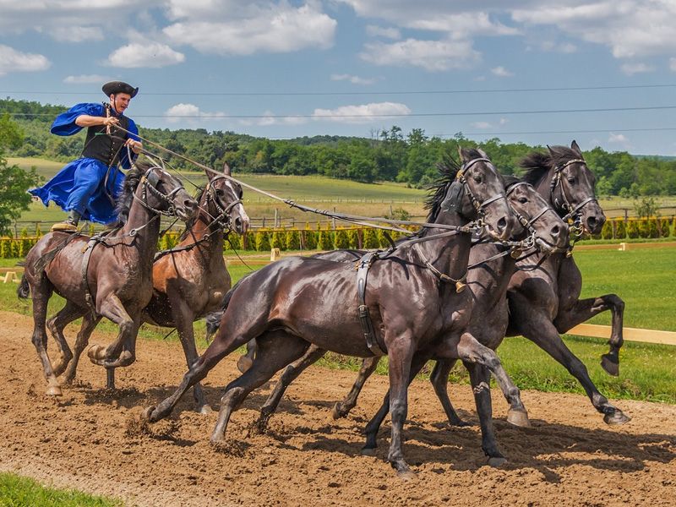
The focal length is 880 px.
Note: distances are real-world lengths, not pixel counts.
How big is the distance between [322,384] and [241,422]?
2878mm

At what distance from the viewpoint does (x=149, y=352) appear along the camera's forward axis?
14.3m

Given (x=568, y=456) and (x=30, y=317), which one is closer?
(x=568, y=456)

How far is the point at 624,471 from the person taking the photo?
23.2 feet

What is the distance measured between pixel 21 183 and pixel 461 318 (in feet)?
164

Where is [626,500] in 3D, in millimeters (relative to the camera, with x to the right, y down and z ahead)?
(2062, 1766, 6305)

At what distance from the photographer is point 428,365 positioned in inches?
487

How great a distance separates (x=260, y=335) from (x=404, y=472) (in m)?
1.84

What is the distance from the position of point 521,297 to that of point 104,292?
4.44 metres

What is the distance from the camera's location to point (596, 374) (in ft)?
36.5

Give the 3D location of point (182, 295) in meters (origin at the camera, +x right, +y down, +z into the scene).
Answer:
(-1.72, 0.46, 9.77)

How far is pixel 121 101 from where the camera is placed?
416 inches

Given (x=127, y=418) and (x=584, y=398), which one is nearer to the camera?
(x=127, y=418)

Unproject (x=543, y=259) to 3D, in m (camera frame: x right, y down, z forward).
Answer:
(1.96, 0.06, 8.40)

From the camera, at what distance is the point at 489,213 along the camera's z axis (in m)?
6.92

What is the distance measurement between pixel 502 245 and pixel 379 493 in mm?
2583

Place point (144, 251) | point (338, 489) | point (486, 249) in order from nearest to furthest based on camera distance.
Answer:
1. point (338, 489)
2. point (486, 249)
3. point (144, 251)

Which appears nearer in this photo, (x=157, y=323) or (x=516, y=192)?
(x=516, y=192)

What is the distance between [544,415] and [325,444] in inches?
108

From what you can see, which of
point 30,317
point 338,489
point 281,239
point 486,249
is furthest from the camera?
point 281,239

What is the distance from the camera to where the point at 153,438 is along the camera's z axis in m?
8.05

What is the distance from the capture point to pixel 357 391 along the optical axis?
9305 mm

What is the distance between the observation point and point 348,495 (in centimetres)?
650
